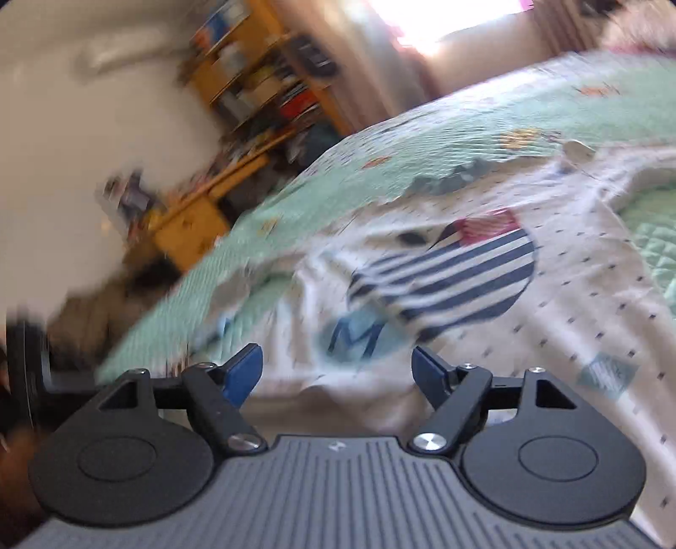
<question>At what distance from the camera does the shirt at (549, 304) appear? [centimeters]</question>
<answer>15.3</answer>
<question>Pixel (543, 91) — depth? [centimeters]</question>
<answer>58.1</answer>
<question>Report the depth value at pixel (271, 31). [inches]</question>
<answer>68.6</answer>
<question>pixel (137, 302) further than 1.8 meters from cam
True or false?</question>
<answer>False.</answer>
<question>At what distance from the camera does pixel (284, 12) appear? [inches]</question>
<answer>71.1</answer>
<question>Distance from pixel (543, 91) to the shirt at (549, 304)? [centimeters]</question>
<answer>76.5</answer>
